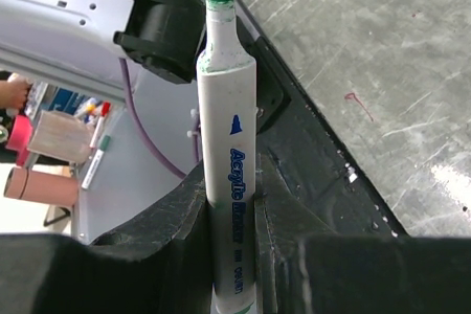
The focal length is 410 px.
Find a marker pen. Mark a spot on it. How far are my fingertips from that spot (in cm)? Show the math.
Where the fingertips would meet: pixel (236, 164), depth ~ 14.9 cm
Marker pen: pixel (225, 68), depth ~ 8.8 cm
Ahead = object depth - fingertip depth = 8.8 - 14.9 = -6.1 cm
Right of the fingertips ~ 0.0 cm
Down from the fingertips ~ -2.8 cm
Distance = sqrt(ahead**2 + right**2 + down**2) = sqrt((-6.1)**2 + 0.0**2 + (-2.8)**2) = 6.7 cm
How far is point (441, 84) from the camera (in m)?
0.29
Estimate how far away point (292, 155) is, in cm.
39.0
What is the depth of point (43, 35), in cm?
67.4
